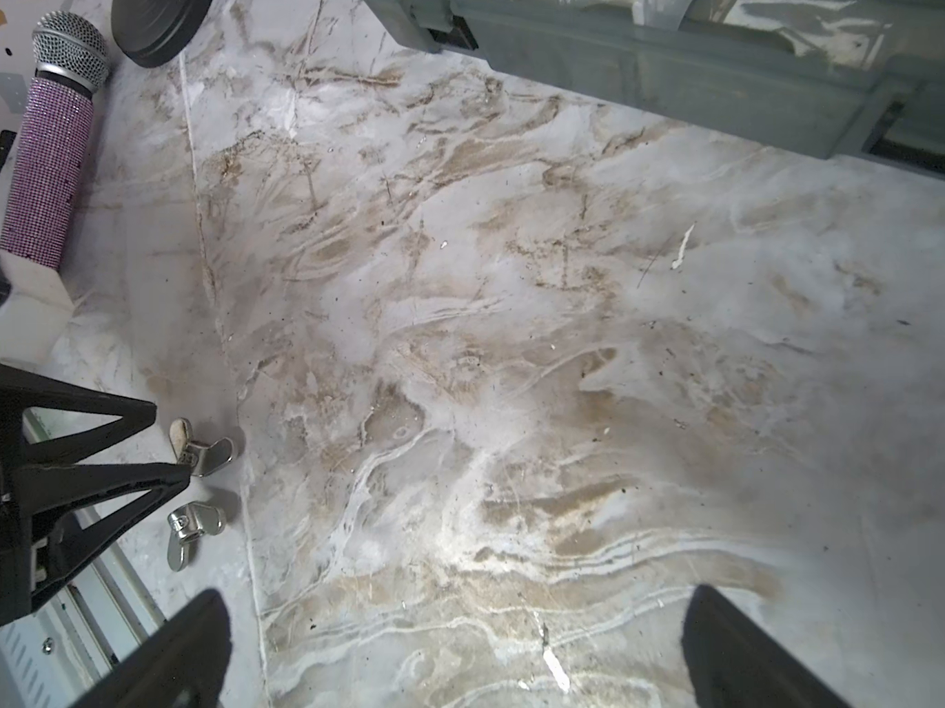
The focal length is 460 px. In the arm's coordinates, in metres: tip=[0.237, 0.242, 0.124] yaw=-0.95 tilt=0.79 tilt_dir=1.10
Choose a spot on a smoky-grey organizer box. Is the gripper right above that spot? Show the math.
Smoky-grey organizer box: at (915, 39)
Going straight down, the gripper lands at: (572, 536)
Offset right in the picture ~ 0.132 m
Offset up in the picture ~ 0.165 m
Picture right, in the arm's axes = (cos(yaw), sin(yaw)) = (cos(-0.95), sin(-0.95)) = (0.582, -0.813)
Picture up, in the arm's axes = (-sin(yaw), cos(yaw)) = (0.813, 0.582)
Move = offset right * picture right + offset up * picture up = 0.132 * (0.582, -0.813) + 0.165 * (0.813, 0.582) = (0.211, -0.011) m
Target = tip + move = (0.237, 0.242) + (0.211, -0.011) = (0.448, 0.231) m
Length of the move = sqrt(0.211**2 + (-0.011)**2) = 0.211 m
Lined up (within 0.02 m)? 0.211 >= 0.02, so no
